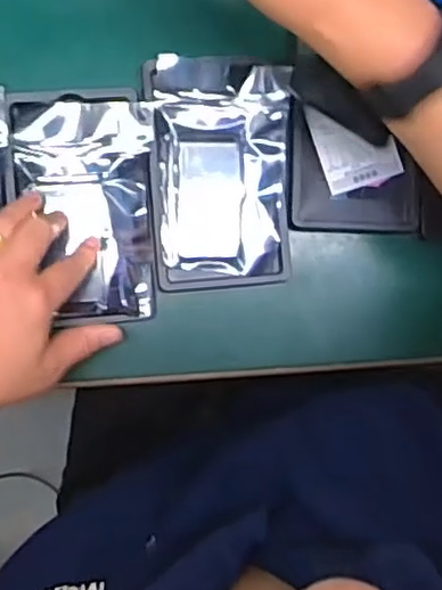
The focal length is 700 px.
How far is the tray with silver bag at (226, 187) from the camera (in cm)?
48.8
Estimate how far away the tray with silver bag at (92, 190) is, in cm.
47.7
